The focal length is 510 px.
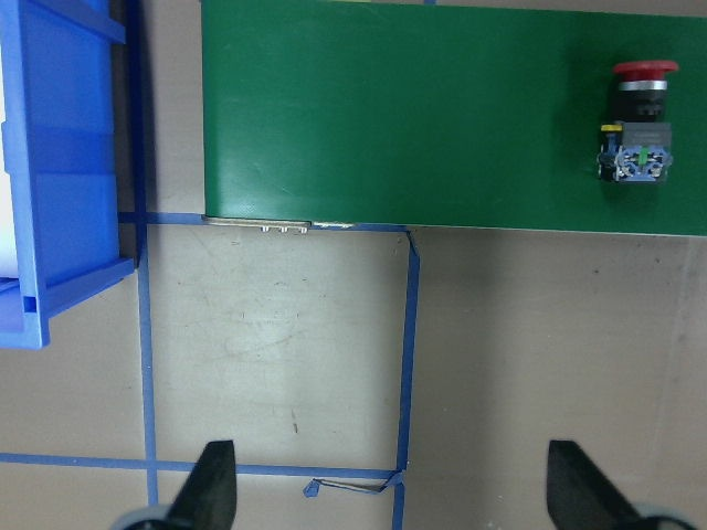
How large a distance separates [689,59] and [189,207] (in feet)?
1.306

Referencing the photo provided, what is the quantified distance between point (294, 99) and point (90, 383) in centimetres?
32.8

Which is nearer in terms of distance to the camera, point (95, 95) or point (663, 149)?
point (663, 149)

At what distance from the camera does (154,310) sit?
1.523 ft

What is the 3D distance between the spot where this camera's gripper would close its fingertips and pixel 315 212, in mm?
239

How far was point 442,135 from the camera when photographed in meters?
0.367

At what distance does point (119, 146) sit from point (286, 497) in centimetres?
35.9

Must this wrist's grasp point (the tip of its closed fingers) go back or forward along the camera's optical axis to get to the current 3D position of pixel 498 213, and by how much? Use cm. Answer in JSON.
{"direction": "forward", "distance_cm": 21.3}

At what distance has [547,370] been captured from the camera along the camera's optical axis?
1.546ft

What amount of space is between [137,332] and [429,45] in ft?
1.143

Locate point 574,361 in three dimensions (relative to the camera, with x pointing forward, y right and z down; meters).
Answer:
(0.469, 0.200, 0.087)

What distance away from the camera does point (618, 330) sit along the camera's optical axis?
0.463 m

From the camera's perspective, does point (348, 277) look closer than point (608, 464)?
Yes

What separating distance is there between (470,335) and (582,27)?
25.9 cm

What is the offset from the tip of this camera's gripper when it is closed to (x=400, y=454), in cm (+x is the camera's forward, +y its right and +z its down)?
(32.8, 3.0, 12.1)

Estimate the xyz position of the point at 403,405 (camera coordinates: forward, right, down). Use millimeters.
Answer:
(479, 44, 130)

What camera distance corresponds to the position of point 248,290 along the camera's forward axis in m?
0.460

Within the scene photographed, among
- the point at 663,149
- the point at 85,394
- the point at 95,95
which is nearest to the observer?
the point at 663,149

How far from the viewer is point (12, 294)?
40.0 cm

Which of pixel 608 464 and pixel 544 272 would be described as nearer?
pixel 544 272

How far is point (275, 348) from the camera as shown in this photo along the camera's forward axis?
0.470 m

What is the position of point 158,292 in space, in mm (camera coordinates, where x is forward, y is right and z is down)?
(461, -178, 22)

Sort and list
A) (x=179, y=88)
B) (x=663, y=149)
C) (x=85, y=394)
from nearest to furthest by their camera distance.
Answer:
(x=663, y=149) < (x=179, y=88) < (x=85, y=394)

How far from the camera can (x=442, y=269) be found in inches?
17.88

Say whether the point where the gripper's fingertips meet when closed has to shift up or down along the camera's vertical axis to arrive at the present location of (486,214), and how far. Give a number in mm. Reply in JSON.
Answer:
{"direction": "up", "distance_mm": 96}

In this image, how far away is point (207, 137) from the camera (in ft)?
1.210

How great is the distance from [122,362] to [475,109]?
37.9 cm
